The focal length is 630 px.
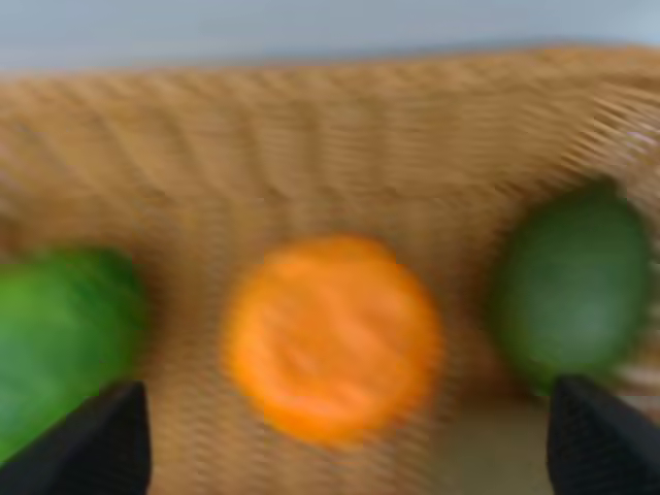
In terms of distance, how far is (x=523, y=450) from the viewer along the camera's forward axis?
243mm

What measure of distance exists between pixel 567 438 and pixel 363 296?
110mm

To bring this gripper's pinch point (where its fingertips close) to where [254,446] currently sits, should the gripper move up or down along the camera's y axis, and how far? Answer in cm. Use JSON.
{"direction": "down", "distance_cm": 4.9}

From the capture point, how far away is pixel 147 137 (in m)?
0.235

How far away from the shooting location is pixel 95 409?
102 mm

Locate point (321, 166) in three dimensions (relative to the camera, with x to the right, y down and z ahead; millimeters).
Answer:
(-4, -33, 250)

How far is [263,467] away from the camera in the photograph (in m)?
0.251

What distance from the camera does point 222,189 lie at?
10.41 inches

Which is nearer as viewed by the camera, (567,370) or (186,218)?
(567,370)

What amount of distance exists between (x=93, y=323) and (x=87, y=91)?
0.081 metres

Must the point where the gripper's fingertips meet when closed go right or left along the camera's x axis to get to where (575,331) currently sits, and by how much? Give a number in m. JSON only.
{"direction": "right", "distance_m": 0.081}

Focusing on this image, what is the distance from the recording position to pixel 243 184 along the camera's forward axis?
0.260 meters

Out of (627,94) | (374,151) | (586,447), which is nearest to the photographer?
(586,447)

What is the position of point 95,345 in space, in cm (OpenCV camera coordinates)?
(-8.3, 3.4, 22.2)

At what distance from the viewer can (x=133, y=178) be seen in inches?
10.16

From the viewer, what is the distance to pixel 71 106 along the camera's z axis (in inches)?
8.68

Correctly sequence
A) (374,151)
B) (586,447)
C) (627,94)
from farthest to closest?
1. (374,151)
2. (627,94)
3. (586,447)

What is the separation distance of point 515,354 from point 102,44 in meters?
0.191

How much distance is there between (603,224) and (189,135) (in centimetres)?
15.4

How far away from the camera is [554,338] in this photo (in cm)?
22.0

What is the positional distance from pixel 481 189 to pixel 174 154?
0.413ft

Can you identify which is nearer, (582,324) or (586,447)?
(586,447)

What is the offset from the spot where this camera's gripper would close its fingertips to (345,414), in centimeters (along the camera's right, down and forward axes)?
(0.2, 2.4, 8.7)

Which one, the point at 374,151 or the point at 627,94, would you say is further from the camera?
the point at 374,151

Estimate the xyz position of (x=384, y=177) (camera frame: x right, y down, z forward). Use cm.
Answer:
(2.1, -2.9, 25.7)

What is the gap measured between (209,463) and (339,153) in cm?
13.3

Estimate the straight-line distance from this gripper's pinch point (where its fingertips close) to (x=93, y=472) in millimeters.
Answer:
46
